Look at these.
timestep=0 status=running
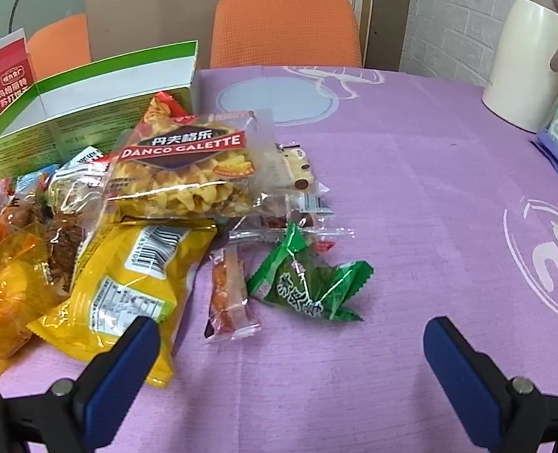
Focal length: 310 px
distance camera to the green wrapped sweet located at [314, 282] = 15.0 cm.
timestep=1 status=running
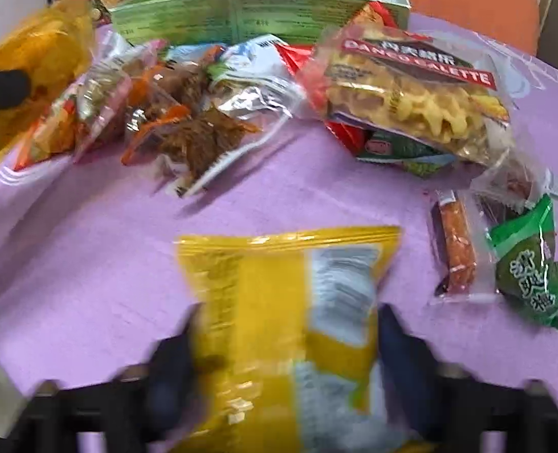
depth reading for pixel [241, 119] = 17.1 cm.
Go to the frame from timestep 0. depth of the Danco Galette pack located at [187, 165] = 16.9 cm.
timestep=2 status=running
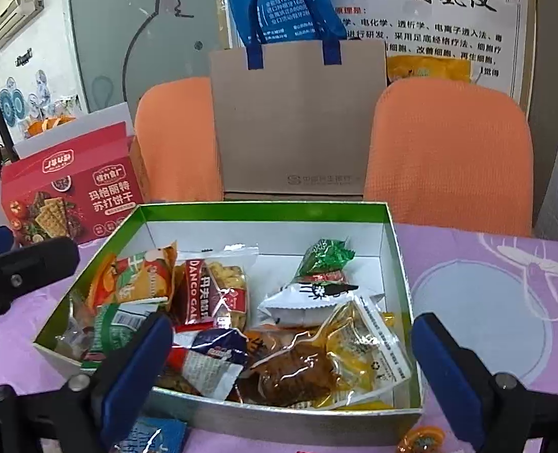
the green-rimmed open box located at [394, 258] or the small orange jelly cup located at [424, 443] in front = The small orange jelly cup.
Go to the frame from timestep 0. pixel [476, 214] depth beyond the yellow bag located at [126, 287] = 8.2 cm.
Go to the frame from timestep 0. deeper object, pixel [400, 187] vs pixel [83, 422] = Pixel [400, 187].
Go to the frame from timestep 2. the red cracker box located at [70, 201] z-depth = 37.4 cm.
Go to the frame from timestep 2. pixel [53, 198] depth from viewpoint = 36.1 cm.
